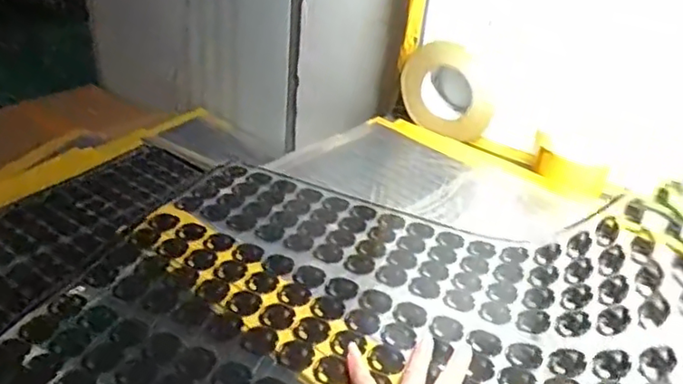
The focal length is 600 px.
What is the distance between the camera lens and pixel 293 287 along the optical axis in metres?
0.55

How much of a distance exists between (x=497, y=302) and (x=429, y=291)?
6.4 cm

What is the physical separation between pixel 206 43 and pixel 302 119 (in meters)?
0.30

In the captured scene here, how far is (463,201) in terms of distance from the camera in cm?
72.1

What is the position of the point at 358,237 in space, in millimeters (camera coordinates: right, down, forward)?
(18, 48, 634)

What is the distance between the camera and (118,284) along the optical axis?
0.55 m

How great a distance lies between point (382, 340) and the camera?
509 millimetres

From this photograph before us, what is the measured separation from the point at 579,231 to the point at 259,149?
30.25 inches

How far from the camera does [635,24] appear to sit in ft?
2.50

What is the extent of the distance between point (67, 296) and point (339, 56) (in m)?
0.66

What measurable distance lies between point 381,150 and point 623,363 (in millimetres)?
441

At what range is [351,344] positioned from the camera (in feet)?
1.62

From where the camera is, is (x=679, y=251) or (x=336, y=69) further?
(x=336, y=69)

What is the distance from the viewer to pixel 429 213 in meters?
0.69

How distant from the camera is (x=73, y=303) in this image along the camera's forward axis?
0.53 metres

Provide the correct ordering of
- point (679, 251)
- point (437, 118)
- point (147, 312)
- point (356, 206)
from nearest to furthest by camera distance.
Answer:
1. point (679, 251)
2. point (147, 312)
3. point (356, 206)
4. point (437, 118)

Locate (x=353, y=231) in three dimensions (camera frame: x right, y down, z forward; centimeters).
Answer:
(1.3, 4.2, 64.5)

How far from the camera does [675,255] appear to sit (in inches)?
18.67

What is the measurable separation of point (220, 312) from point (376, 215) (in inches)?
8.76

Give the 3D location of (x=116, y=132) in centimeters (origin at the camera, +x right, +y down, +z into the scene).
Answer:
(-52.5, -13.8, 140.7)

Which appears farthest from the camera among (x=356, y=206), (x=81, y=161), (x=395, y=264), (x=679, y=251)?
(x=81, y=161)

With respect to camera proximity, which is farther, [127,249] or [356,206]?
[356,206]

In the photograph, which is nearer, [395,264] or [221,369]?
[221,369]
